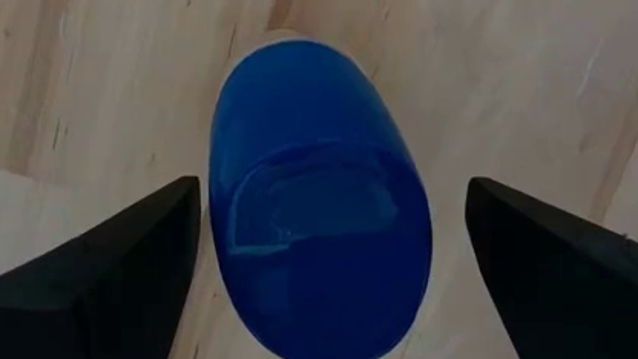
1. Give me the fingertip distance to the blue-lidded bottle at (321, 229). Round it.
Around 3cm to the blue-lidded bottle at (321, 229).
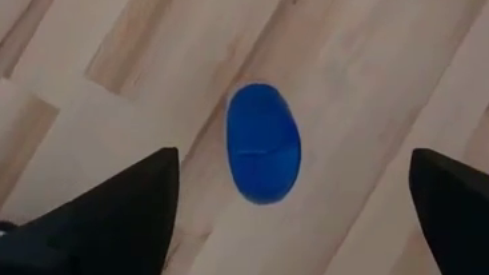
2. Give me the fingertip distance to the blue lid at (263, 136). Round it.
Around 12cm to the blue lid at (263, 136).
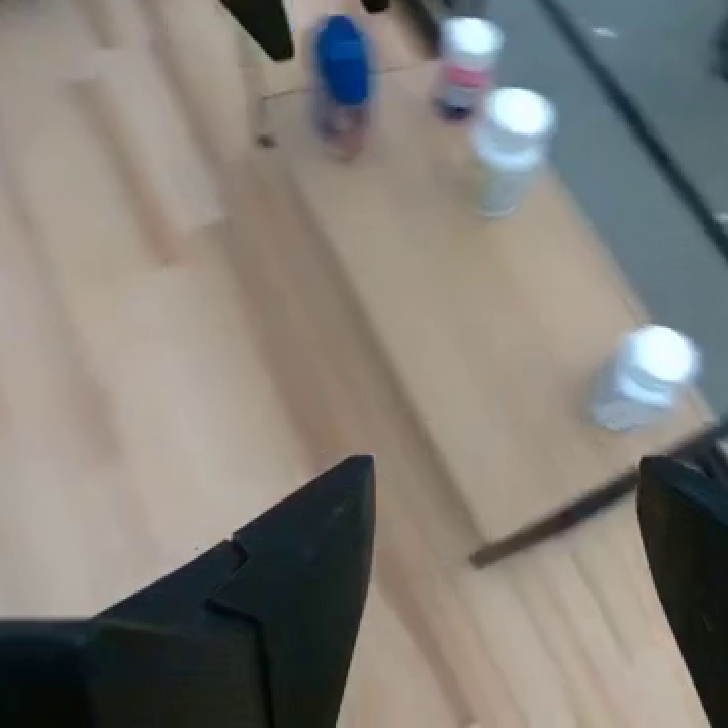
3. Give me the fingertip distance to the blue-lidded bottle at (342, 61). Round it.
Around 42cm to the blue-lidded bottle at (342, 61).
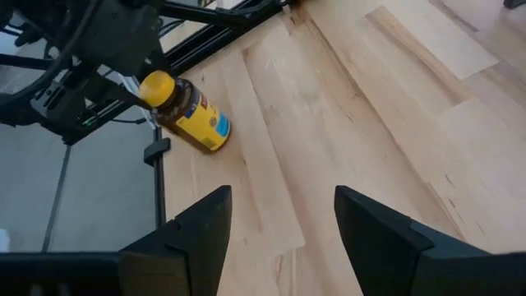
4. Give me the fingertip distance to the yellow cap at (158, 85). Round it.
Around 28cm to the yellow cap at (158, 85).
